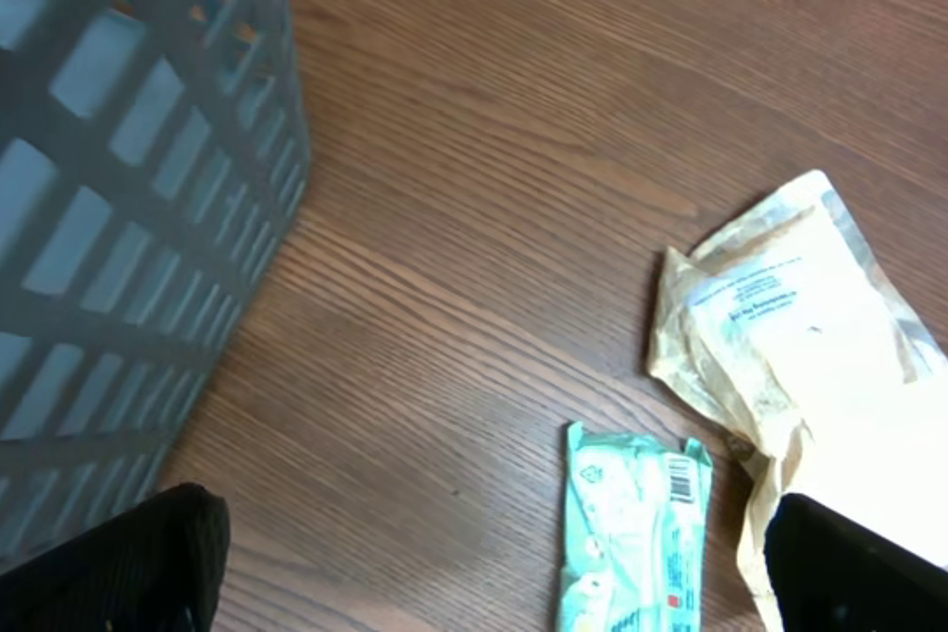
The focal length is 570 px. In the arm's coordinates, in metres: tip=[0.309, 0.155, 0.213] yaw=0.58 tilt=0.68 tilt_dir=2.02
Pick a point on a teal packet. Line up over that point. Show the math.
Teal packet: pixel (638, 483)
Going straight down, the gripper lands at: (446, 467)
Offset right in the picture ≈ 0.100 m
Offset up in the picture ≈ -0.007 m
Picture right, in the arm's axes = (cos(yaw), sin(yaw)) = (cos(0.58), sin(0.58)) = (0.836, 0.548)
Picture up, in the arm's axes = (-sin(yaw), cos(yaw)) = (-0.548, 0.836)
Move = offset right · picture right + offset up · picture up = 0.100 · (0.836, 0.548) + (-0.007) · (-0.548, 0.836) = (0.087, 0.049) m
New position = tip + move = (0.309, 0.155) + (0.087, 0.049) = (0.396, 0.204) m
Length of the move = √(0.087² + 0.049²) = 0.100 m
Lined up before the move (within 0.02 m)? 0.100 ≥ 0.02, so no
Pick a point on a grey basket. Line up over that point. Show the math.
Grey basket: pixel (120, 134)
Going straight down, the gripper lands at: (446, 467)
Offset right in the picture ≈ -0.086 m
Offset up in the picture ≈ 0.085 m
Picture right, in the arm's axes = (cos(yaw), sin(yaw)) = (cos(0.58), sin(0.58)) = (0.836, 0.548)
Picture up, in the arm's axes = (-sin(yaw), cos(yaw)) = (-0.548, 0.836)
Move = offset right · picture right + offset up · picture up = -0.086 · (0.836, 0.548) + 0.085 · (-0.548, 0.836) = (-0.118, 0.024) m
New position = tip + move = (0.309, 0.155) + (-0.118, 0.024) = (0.191, 0.179) m
Length of the move = √((-0.118)² + 0.024²) = 0.120 m
Lined up before the move (within 0.02 m)? 0.120 ≥ 0.02, so no
